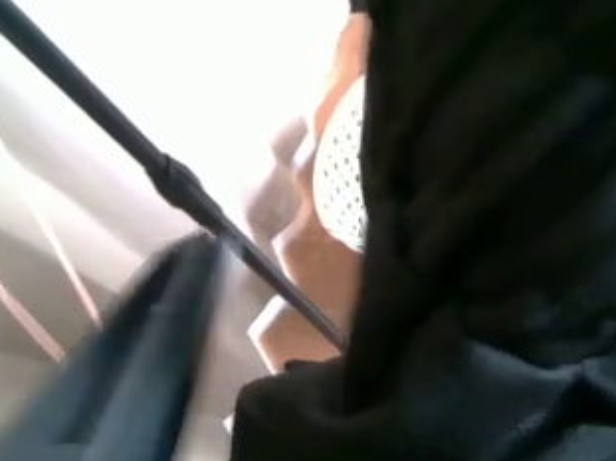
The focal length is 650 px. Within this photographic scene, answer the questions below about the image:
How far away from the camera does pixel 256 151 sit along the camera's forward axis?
1331 millimetres

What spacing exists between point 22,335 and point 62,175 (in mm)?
210

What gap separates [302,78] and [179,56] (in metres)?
0.51

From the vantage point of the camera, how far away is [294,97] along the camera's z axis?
4.923 ft

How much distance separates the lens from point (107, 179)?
96.0 centimetres

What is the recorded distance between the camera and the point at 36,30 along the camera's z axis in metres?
0.45

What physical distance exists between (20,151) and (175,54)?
315 millimetres

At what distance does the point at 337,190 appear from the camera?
4.109 ft

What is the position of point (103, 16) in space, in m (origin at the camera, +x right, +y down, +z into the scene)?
(-0.259, -0.275, 0.906)

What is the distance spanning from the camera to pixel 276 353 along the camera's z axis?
1398mm

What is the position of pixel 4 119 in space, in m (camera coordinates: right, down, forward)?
(-0.341, -0.125, 0.806)

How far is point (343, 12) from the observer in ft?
5.77

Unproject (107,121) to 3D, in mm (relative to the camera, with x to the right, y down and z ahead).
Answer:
(-147, -81, 519)

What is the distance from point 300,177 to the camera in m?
1.54

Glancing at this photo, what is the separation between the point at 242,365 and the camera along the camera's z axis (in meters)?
1.28
